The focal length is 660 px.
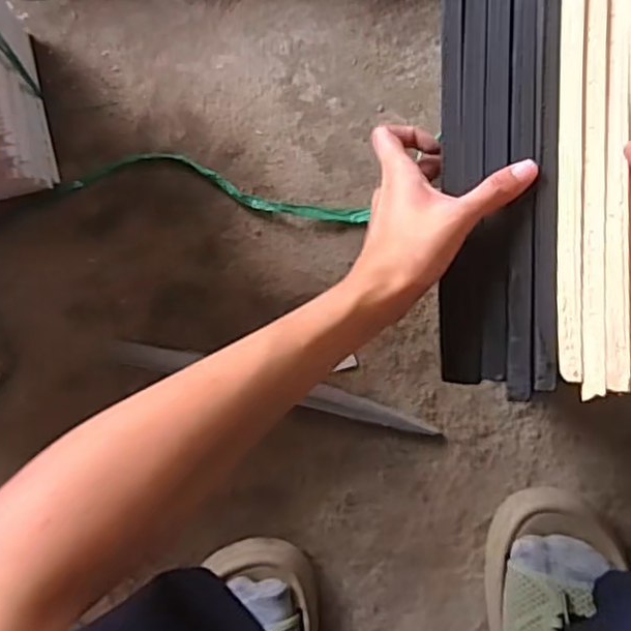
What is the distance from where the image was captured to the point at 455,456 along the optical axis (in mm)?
553

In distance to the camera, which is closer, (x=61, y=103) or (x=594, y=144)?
(x=594, y=144)

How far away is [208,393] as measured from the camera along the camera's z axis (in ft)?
0.968

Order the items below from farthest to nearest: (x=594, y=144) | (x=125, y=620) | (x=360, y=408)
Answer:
(x=360, y=408)
(x=125, y=620)
(x=594, y=144)

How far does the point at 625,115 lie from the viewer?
33.2 centimetres

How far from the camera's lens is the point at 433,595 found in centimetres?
55.7

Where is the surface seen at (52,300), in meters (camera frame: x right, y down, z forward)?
(-0.218, -0.019, 0.555)

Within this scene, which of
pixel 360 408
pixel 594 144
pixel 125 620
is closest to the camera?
pixel 594 144

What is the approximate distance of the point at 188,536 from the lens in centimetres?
55.5

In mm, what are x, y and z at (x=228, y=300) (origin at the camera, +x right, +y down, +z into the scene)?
(-72, -19, 555)

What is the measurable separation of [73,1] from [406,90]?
0.312m

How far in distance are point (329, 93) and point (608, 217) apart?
0.957 ft

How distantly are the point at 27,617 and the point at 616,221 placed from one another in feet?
1.007

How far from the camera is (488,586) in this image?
54.9cm

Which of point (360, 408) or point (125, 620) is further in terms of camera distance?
point (360, 408)

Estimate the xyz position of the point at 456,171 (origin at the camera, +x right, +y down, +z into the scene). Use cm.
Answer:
(8.4, -8.9, 38.0)

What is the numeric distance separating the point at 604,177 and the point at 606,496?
0.310m

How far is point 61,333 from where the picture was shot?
55.8cm

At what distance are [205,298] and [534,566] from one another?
319mm

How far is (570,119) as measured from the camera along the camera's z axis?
13.34 inches

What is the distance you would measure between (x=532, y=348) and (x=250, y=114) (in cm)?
31.6

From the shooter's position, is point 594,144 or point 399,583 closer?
point 594,144

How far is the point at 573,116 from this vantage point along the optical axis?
1.109 ft
